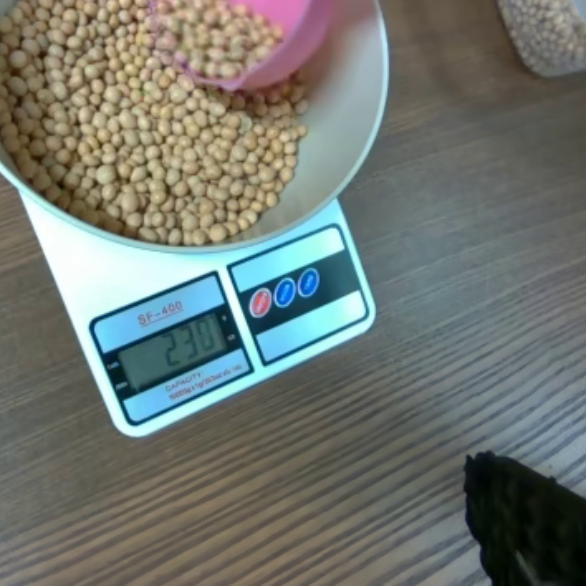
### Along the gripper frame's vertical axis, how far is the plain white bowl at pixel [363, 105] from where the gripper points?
Go 1.7in up.

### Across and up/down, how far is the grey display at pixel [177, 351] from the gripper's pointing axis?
It's 1.0in to the left and 2.8in down.

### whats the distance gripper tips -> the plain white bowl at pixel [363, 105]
roughly 6.8in

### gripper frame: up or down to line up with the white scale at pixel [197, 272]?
Go down.

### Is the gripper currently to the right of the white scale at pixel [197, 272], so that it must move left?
Yes

